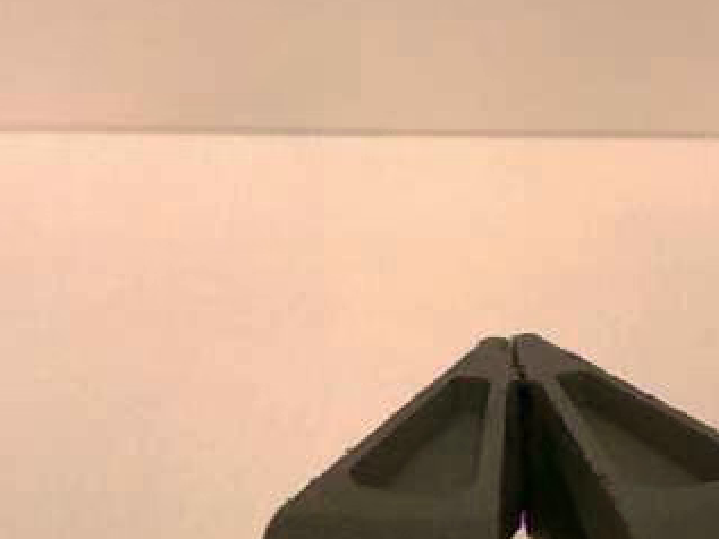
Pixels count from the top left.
Range to pixel [234, 161]? Answer in mm. Tell me briefly.
Roughly 673 millimetres from the viewpoint.
I need to know if pixel [450, 245] is closer than 1000 millimetres to the camera.
yep
depth of pixel [216, 279]
Answer in mm. Tell me briefly.
608 millimetres from the camera.
